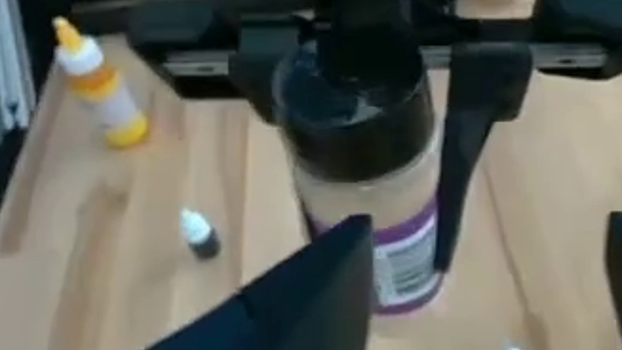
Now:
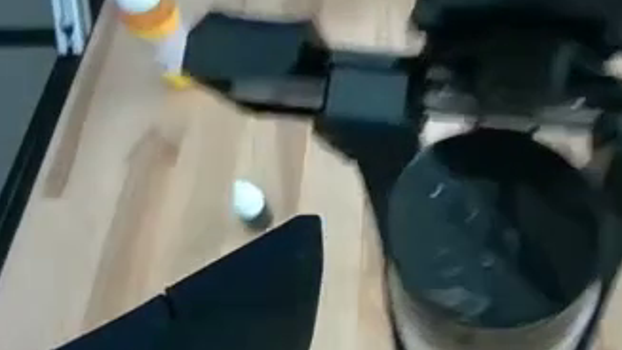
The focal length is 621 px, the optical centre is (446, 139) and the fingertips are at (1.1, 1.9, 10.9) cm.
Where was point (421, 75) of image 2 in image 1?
[310, 26]
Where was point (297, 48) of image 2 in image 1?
[211, 13]
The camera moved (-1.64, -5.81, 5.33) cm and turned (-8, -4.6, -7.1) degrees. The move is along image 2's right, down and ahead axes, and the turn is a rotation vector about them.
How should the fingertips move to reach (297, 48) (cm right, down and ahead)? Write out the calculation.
Match in image 1: (211, 13)
Lens distortion: small
Corrected for the turn = (211, 13) rotated by (8, 4.6, 7.1) degrees = (281, -102)
Disparity in y = -102 - 48 = -150 px
Pixels from centre = -102 - 139 = -241 px
Depth = (focal length * move down - pixels from centre * move ahead) / disparity = (621 * (-5.81) - (-241) * 5.33) / (-150) = (-3608.01 - (-1284.53)) / (-150) = -2323.48 / (-150) = 15.5 cm
Right of the camera = (x - centre x) * depth / focal length = (297 - 446) * 15.5 / 621 = -3.7 cm
Down from the camera = (y - centre y) * depth / focal length = (48 - 139) * 15.5 / 621 = -2.3 cm
Offset = (right, down, depth) - fingertips = (-3.7, -2.3, 15.5) - (1.1, 1.9, 10.9) = (-4.8, -4.2, 4.6) cm
Would the fingertips close on that exact spot? no
